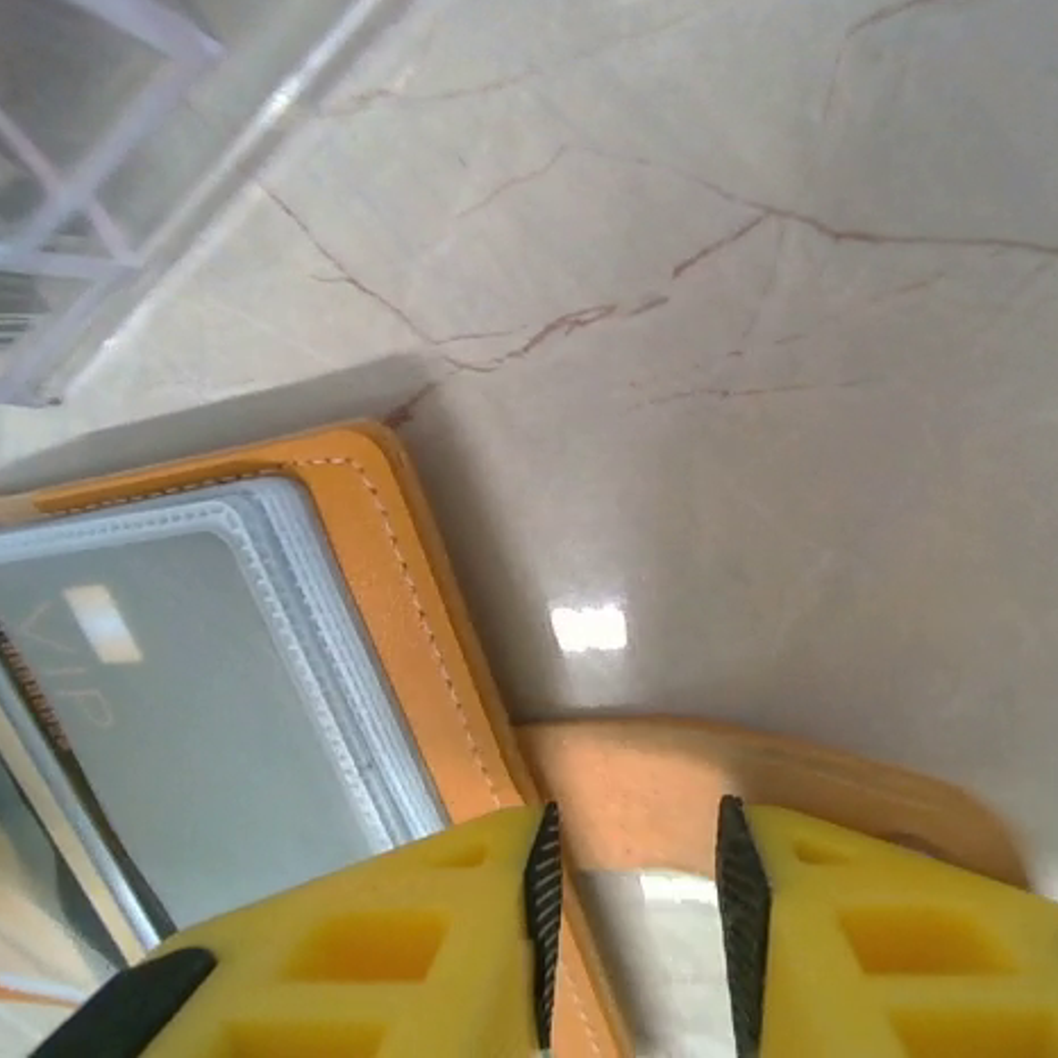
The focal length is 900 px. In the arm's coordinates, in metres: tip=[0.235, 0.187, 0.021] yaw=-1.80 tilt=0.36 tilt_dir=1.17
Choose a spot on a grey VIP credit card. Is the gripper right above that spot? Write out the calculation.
Grey VIP credit card: at (178, 643)
Going straight down, the gripper lands at: (675, 780)
Error right in the image ≈ -0.059 m
Error up in the image ≈ 0.013 m
Image right, in the arm's axes = (cos(yaw), sin(yaw)) = (cos(-1.80), sin(-1.80)) = (-0.227, -0.974)
Image up, in the arm's axes = (-sin(yaw), cos(yaw)) = (0.974, -0.227)
Move = error right × image right + error up × image up = -0.059 × (-0.227, -0.974) + 0.013 × (0.974, -0.227) = (0.026, 0.055) m
New position = tip + move = (0.235, 0.187) + (0.026, 0.055) = (0.261, 0.242) m
Length of the move = √(0.026² + 0.055²) = 0.061 m
Lined up (within 0.02 m)? 0.061 ≥ 0.02, so no
